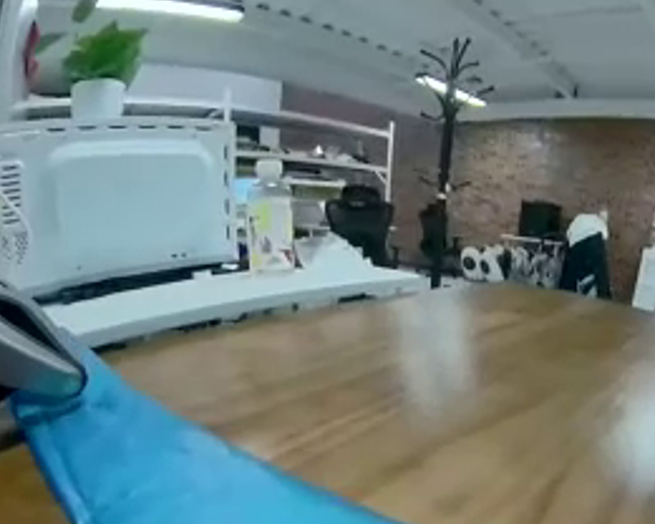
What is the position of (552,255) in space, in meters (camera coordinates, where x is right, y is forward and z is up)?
(2.327, 3.637, 0.187)

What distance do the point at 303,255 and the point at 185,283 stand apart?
0.20 meters

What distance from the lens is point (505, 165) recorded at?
16.419 ft

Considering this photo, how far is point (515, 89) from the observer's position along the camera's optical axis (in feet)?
14.80

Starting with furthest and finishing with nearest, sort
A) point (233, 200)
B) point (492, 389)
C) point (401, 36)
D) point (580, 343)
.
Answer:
1. point (401, 36)
2. point (233, 200)
3. point (580, 343)
4. point (492, 389)

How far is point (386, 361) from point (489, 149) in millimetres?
5610

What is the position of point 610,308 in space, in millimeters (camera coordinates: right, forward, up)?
(480, 537, -54)

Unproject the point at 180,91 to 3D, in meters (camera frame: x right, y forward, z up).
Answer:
(-1.673, 4.486, 1.887)

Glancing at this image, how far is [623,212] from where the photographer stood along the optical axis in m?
3.62

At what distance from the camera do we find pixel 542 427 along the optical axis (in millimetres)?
192

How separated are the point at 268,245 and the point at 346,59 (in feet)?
14.31

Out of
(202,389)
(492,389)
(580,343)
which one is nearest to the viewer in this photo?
(492,389)

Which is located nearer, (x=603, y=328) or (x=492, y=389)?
(x=492, y=389)

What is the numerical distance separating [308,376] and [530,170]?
526.8cm

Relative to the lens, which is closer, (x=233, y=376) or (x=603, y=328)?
(x=233, y=376)

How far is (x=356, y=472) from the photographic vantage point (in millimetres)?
175

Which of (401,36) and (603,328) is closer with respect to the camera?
(603,328)

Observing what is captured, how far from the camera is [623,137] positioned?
12.013 ft

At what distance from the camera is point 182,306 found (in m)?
0.48

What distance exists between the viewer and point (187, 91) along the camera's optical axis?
4.53 m

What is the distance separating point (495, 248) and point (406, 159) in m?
2.55

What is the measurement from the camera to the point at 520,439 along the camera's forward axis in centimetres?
18.3

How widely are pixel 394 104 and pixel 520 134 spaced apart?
1695 millimetres
